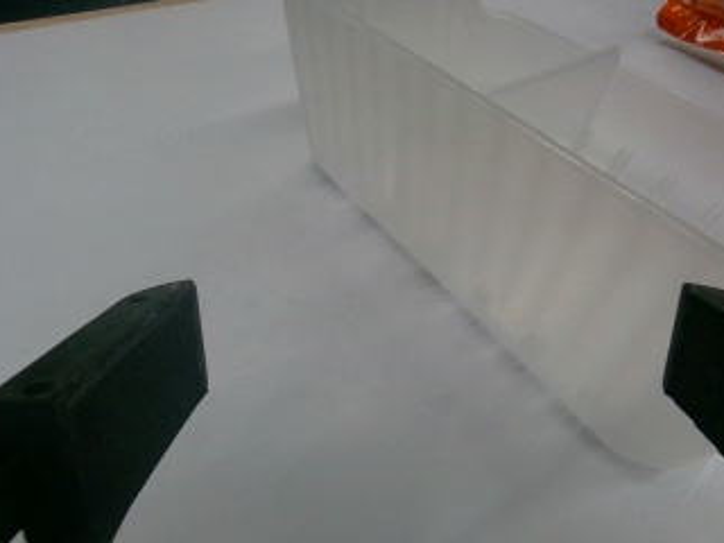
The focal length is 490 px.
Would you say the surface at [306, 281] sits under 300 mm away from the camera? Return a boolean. true
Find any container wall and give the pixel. [496, 213]
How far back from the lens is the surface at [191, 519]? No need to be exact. 144 mm
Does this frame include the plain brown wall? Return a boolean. false
